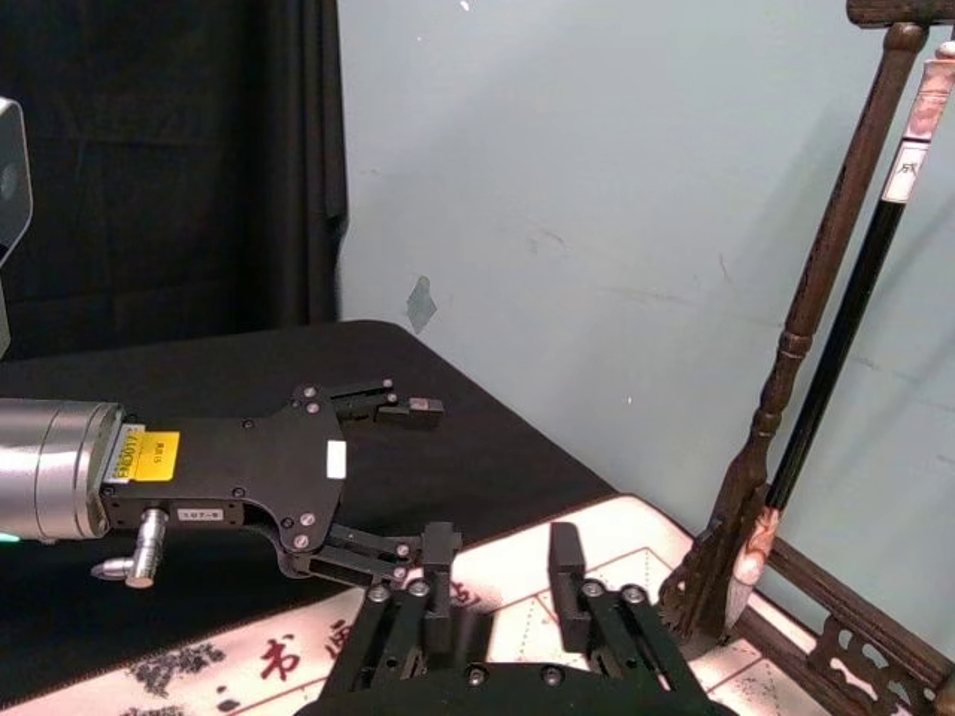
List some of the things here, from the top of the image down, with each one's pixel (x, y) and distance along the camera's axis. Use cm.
1. calligraphy brush: [925, 114], 18.6 cm
2. black curtain: [187, 155], 85.4 cm
3. dark wooden brush stand: [863, 661], 24.8 cm
4. white calligraphy practice mat: [276, 666], 30.7 cm

